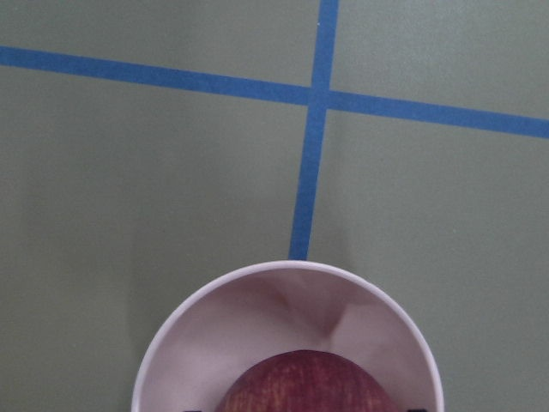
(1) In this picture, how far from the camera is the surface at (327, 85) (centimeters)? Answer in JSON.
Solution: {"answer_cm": 21.2}
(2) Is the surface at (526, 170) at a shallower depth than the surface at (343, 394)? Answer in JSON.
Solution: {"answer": false}
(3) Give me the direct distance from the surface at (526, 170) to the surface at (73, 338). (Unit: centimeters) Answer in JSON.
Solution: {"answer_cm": 25.7}
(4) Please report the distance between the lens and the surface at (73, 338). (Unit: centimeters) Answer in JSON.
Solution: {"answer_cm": 20.8}
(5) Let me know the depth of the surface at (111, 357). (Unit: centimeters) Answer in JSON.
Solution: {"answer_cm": 20.9}
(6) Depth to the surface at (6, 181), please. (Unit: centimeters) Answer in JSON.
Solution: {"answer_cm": 20.9}
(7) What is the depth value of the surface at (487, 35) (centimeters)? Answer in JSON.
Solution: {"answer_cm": 21.4}
